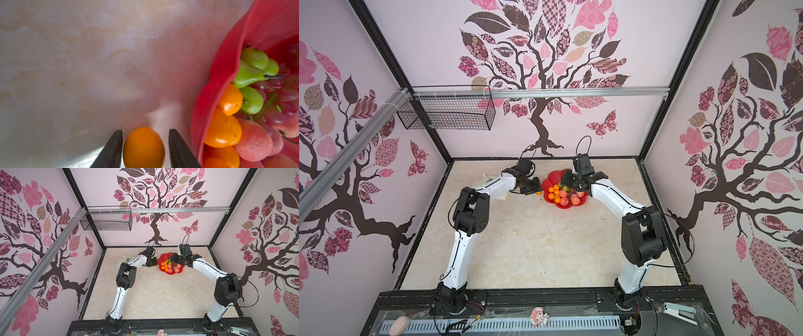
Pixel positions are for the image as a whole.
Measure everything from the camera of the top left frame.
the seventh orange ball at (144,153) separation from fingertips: 14 millimeters
